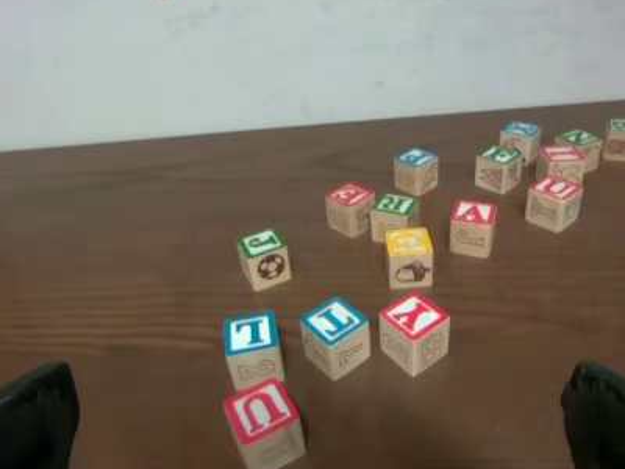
Counting pixel rows from the top of the image, which of the red-lettered block @ (560,158) or the cube @ (335,324) has the lower row index? the red-lettered block
From the wrist camera's view, which side of the red-lettered block @ (560,158) faces away from the gripper: left or right? right
From the viewpoint of someone facing the lens, which side is the cube @ (335,324) on when compared to the red-lettered block @ (560,158), right or left? right
